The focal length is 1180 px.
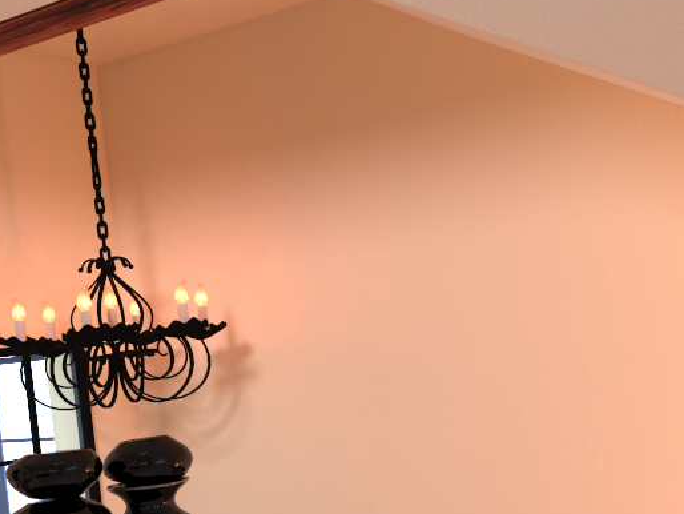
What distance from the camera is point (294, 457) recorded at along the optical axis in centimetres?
330

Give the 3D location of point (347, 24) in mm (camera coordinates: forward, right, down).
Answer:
(3239, 13, -618)

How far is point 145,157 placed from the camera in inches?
142

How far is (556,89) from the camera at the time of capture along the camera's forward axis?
2.91 m

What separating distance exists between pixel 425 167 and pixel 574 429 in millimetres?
768

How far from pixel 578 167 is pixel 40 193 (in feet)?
5.05

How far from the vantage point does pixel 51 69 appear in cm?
356

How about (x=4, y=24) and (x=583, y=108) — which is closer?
(x=4, y=24)

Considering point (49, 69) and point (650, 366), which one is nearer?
point (650, 366)

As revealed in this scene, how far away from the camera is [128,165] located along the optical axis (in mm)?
3641

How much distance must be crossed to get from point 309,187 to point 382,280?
0.35 metres

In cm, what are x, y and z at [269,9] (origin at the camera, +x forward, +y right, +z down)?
(335, -20, -68)

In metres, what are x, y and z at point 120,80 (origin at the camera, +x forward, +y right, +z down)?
(3.67, -0.69, -0.54)

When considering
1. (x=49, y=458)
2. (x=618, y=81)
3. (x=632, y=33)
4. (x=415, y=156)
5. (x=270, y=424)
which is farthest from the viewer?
(x=270, y=424)

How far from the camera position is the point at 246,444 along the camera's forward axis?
3.39m

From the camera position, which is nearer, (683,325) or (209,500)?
(683,325)

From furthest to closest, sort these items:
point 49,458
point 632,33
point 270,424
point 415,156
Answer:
point 270,424, point 415,156, point 632,33, point 49,458

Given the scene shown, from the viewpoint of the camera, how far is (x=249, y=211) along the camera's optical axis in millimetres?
3389

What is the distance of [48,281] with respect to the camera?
3394mm

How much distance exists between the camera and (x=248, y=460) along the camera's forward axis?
339 centimetres

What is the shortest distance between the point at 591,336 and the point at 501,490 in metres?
0.46

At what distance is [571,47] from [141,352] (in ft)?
5.44

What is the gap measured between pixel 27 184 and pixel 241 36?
2.45ft
